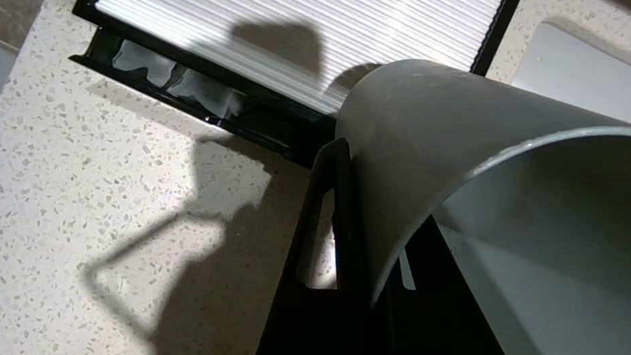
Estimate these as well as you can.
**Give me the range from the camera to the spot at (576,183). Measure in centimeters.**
approximately 14.2 centimeters

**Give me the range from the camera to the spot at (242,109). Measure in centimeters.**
approximately 26.6 centimeters

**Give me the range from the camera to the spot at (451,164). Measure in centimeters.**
approximately 8.4 centimeters

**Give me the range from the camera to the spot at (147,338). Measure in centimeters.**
approximately 30.7 centimeters

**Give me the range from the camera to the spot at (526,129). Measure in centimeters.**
approximately 8.3 centimeters

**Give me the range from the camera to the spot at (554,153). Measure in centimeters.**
approximately 14.7 centimeters

